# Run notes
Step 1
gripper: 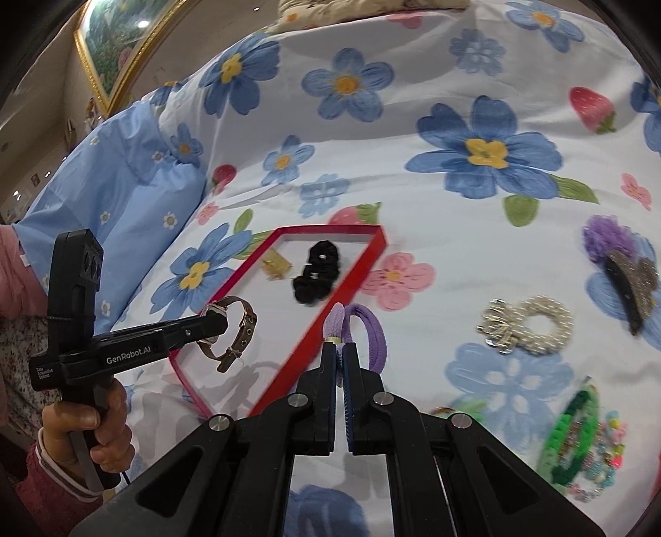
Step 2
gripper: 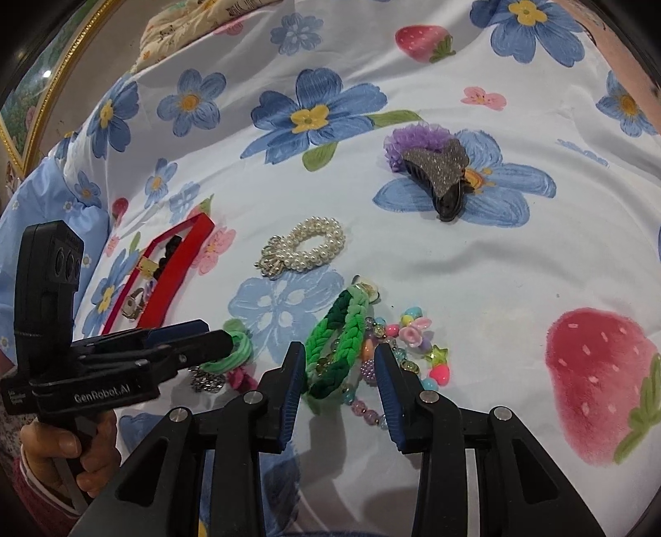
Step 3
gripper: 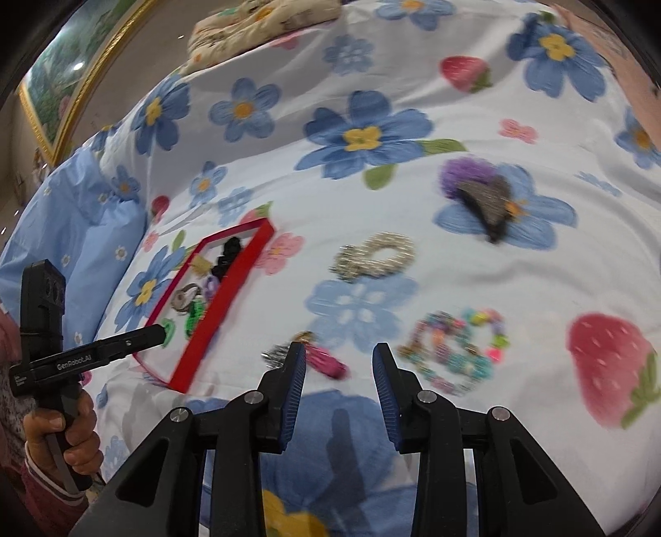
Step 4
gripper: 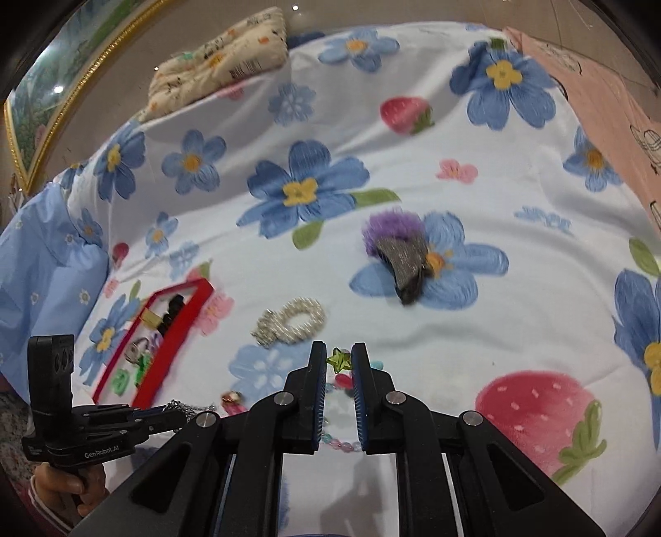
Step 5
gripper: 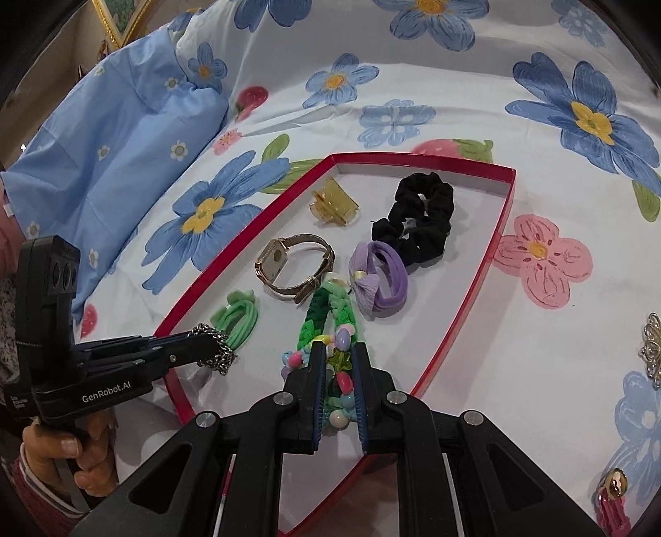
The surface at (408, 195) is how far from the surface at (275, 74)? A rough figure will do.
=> 46 centimeters
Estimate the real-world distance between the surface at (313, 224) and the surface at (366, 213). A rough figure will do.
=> 5 centimeters
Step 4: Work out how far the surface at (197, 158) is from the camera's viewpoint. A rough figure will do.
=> 49 centimeters
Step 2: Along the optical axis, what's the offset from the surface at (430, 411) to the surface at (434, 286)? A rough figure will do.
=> 9 centimeters
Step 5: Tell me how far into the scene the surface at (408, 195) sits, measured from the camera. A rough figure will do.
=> 19 centimeters
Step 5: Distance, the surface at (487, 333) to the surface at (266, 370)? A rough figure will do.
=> 14 centimeters
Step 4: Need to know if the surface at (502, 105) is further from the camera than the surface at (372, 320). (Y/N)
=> Y
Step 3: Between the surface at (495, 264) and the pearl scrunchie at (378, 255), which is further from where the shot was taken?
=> the pearl scrunchie at (378, 255)
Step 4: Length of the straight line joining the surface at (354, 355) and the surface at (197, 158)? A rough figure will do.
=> 61 centimeters
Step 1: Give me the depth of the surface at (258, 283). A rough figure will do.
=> 37 centimeters
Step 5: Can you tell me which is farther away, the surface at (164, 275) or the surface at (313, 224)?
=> the surface at (164, 275)
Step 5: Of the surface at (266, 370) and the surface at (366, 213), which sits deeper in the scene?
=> the surface at (366, 213)
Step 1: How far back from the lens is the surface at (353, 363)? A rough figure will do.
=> 10 centimeters
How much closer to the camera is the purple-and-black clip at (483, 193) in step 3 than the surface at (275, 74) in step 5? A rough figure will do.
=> 16 centimeters
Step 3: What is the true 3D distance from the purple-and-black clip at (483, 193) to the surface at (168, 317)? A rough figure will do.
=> 52 centimeters
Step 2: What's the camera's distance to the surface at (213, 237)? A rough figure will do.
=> 32 centimeters
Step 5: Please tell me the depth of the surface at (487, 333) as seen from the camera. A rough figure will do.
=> 12 centimeters
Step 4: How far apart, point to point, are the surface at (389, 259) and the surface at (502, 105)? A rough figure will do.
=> 43 centimeters
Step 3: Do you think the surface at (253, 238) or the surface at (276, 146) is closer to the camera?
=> the surface at (253, 238)
